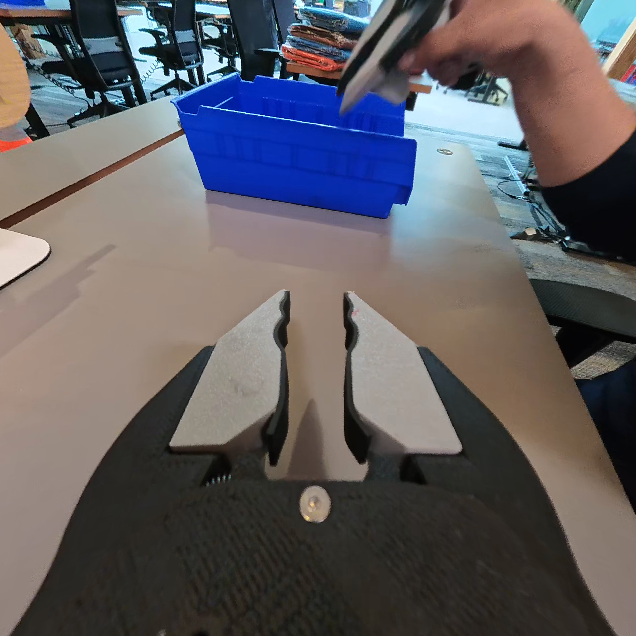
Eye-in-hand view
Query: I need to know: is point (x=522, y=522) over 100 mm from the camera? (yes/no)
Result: no
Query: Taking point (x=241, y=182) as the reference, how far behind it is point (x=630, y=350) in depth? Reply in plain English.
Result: It's 905 mm deeper.
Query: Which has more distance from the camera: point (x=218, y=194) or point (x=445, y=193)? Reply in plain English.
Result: Point (x=445, y=193), by depth.
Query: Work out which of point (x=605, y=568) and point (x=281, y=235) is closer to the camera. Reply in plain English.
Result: Pretty sure it's point (x=605, y=568).
